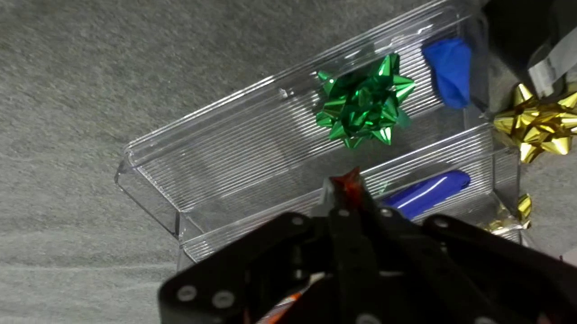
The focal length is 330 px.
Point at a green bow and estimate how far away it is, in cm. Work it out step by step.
Location: (363, 105)
Edge pixels: (322, 105), (407, 97)
Apparent size = sqrt((407 - 322)^2 + (105 - 97)^2) = 85 px
Actual size ≈ 5.8 cm
Distance = focal length * actual size / apparent size = 330 * 5.8 / 85 = 22.5 cm
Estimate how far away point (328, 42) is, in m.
0.22
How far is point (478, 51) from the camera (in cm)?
21.1
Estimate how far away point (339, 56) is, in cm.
22.0
